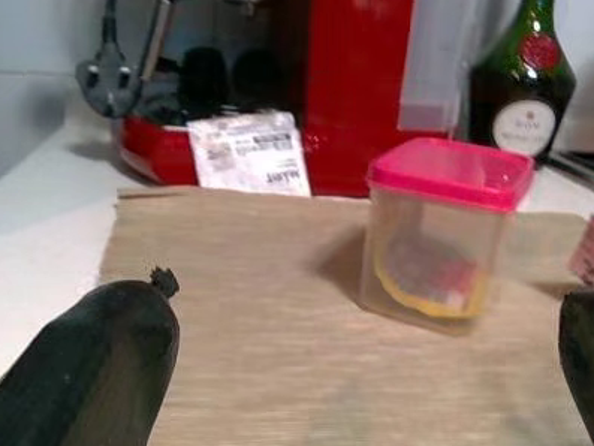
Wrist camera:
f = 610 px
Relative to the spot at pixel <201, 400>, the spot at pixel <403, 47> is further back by 0.21 meters.
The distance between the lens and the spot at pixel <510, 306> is 0.28 meters.
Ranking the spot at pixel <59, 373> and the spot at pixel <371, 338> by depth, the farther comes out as the spot at pixel <371, 338>.
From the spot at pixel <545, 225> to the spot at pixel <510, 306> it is 0.16 meters.
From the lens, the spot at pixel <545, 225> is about 0.42 meters away.
